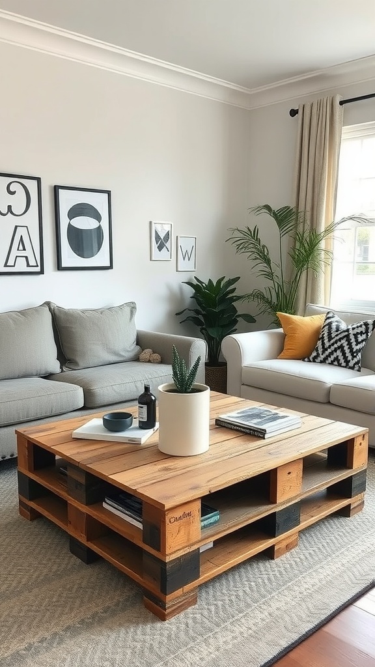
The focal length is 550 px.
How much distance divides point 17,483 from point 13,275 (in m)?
1.46

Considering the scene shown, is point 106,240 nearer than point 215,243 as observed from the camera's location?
Yes

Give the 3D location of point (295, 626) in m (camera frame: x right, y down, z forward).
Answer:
(0.33, 0.91, 1.69)

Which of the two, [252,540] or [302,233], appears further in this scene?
[302,233]

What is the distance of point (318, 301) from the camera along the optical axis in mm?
4508

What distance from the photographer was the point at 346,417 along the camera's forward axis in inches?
129

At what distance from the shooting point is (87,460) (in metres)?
1.97

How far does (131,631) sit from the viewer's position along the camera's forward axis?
165 centimetres

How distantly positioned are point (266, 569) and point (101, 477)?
712 millimetres

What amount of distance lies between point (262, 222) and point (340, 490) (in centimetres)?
321

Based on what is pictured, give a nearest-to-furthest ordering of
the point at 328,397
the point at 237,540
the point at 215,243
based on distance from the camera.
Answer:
the point at 237,540 < the point at 328,397 < the point at 215,243

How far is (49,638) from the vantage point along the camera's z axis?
162 cm

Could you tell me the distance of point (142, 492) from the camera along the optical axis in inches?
67.0

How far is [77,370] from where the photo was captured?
3.55 metres

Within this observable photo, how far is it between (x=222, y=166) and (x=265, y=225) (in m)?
0.66

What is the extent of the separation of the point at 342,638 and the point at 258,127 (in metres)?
4.43

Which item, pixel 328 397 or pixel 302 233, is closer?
pixel 328 397

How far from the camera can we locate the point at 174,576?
5.52 feet

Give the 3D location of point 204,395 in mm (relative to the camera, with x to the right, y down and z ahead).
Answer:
(65, 232, 2057)

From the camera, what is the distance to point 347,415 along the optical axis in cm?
326

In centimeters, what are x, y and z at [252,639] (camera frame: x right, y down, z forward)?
(19, 91, 163)

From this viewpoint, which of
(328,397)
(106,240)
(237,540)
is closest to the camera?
(237,540)

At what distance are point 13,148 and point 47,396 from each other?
5.63 feet
